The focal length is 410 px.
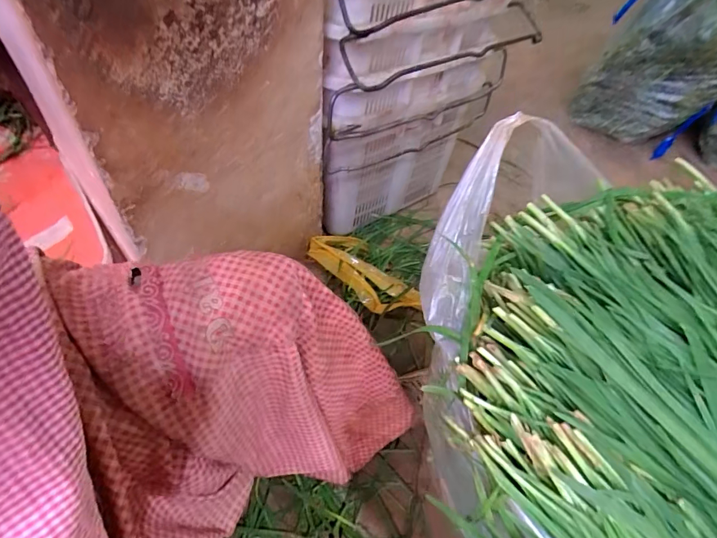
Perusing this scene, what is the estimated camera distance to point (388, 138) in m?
0.842

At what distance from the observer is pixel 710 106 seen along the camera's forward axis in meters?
1.184

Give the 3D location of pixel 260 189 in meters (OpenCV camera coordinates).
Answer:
(-0.180, -0.145, 0.756)

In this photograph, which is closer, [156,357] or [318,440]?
[156,357]

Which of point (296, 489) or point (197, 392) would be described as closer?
point (197, 392)

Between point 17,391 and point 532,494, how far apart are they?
0.327 m

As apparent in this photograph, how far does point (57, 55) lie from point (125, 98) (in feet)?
0.260

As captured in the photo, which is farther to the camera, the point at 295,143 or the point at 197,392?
the point at 295,143

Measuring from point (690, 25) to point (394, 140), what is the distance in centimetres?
89.1

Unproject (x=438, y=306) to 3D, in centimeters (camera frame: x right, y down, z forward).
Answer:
(7.0, 3.3, 36.0)

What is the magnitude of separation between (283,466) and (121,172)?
45.9cm

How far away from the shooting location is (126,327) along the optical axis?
373 mm

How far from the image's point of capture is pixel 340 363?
1.680 feet

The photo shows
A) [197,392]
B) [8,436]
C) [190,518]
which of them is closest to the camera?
[8,436]

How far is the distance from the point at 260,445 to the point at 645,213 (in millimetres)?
487

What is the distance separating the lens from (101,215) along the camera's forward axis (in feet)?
2.859

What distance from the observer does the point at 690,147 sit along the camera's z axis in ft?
4.345

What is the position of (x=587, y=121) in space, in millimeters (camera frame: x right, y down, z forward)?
(749, -482, 1342)

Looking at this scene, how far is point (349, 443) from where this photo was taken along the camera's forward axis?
2.058ft

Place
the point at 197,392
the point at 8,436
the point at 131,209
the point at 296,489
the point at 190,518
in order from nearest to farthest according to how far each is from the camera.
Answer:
the point at 8,436 < the point at 197,392 < the point at 190,518 < the point at 131,209 < the point at 296,489

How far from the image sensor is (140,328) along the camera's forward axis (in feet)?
1.227

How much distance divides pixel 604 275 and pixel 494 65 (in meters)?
0.711

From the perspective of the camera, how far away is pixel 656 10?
3.664 feet
